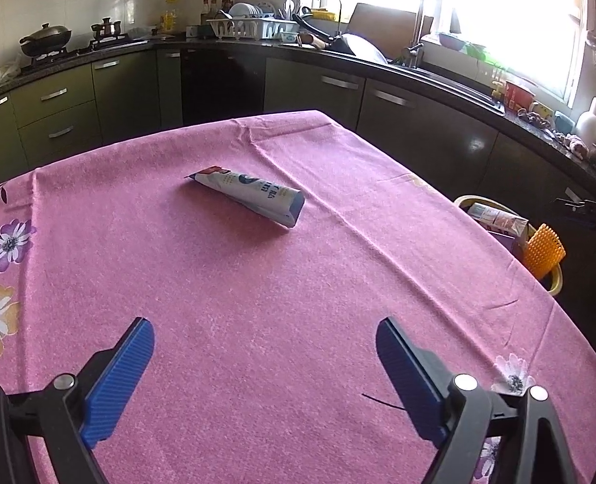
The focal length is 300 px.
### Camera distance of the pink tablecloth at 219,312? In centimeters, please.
I'd say 17.2 cm.

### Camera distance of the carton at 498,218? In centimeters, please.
I'd say 38.9 cm.

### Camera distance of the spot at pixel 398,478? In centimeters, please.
I'd say 10.8 cm.

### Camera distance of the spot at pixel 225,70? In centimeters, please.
I'd say 106.4 cm.

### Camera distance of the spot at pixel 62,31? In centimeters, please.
I'd say 89.5 cm.

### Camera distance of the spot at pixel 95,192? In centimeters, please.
I'd say 24.1 cm.

